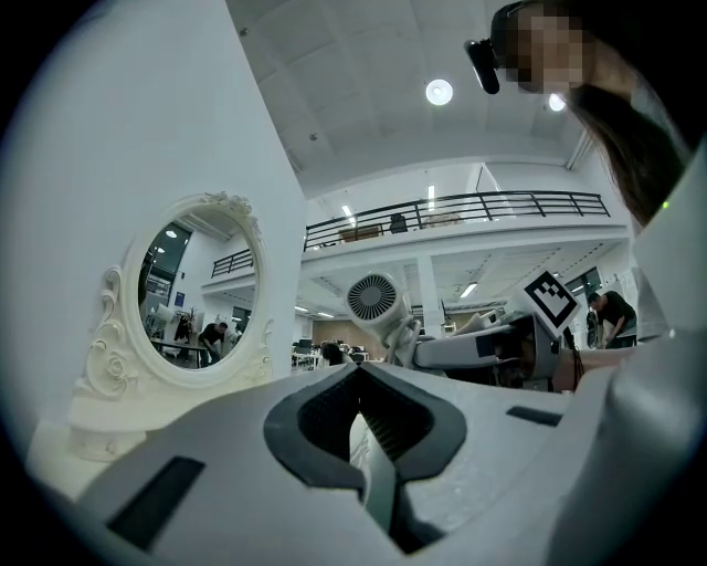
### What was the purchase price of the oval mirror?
The photo cannot show that.

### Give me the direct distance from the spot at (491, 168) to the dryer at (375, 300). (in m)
5.13 m.

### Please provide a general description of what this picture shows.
A wide-angle view over a gripper shows an ornate cream-framed oval mirror beside a white wall, a white device with a round dark grille, a black-and-white marker, and people in a large indoor space with an upper balcony.

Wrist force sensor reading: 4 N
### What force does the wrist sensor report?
The wrist sensor reports a force of 4 N.

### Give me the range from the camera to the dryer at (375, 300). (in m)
0.18 m.

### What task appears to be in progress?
A white device resembling a hair dryer appears to be being handled near a mirror.

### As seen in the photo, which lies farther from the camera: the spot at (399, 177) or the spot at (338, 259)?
The spot at (399, 177).

